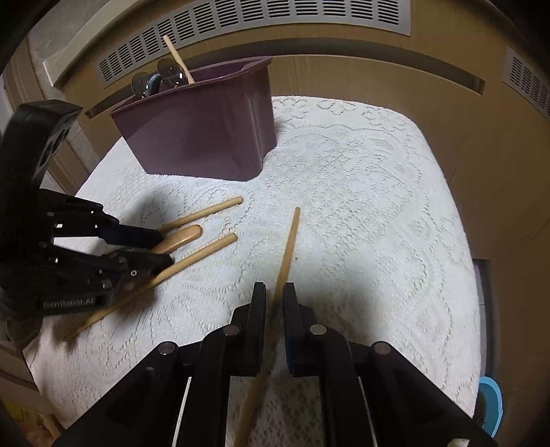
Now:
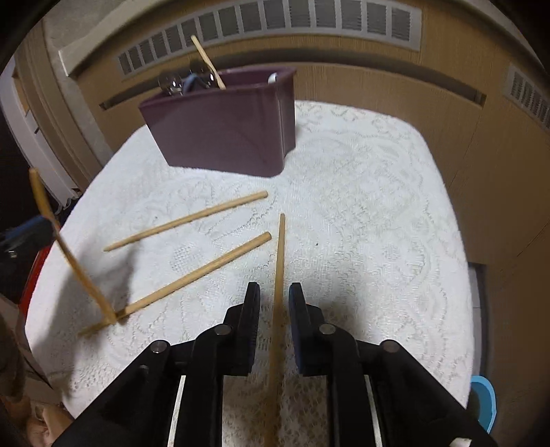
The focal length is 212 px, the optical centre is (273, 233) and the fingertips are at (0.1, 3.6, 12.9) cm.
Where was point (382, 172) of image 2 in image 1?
[374, 169]
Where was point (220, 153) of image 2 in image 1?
[192, 157]
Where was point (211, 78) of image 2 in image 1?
[180, 76]
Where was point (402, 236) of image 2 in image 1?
[398, 243]
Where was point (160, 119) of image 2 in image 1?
[132, 124]
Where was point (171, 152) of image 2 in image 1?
[146, 159]
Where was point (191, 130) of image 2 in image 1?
[160, 134]
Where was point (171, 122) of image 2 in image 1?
[143, 126]
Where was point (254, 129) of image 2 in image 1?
[225, 127]
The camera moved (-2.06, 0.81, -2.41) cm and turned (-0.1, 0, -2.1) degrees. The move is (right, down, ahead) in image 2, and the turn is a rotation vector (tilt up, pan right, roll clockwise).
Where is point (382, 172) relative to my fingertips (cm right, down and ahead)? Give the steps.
Same point in image 1: (374, 169)
Lens distortion: too large to triangulate
Depth by eye ≈ 21.5 cm
Right of the camera ≈ 12.5 cm
Down from the camera ≈ -7.0 cm
Offset = (right, down, depth) - fingertips = (12.5, -7.0, 21.5) - (0.1, 3.6, 12.9) = (12.4, -10.6, 8.6) cm
Between the fingers? no
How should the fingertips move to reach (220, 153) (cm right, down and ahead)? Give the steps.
Same point in image 1: (192, 157)
Lens distortion: too large to triangulate
Depth by eye ≈ 21.8 cm
Right of the camera ≈ -5.9 cm
Down from the camera ≈ -8.9 cm
Offset = (right, down, depth) - fingertips = (-5.9, -8.9, 21.8) - (0.1, 3.6, 12.9) = (-6.0, -12.5, 8.9) cm
Between the fingers? no
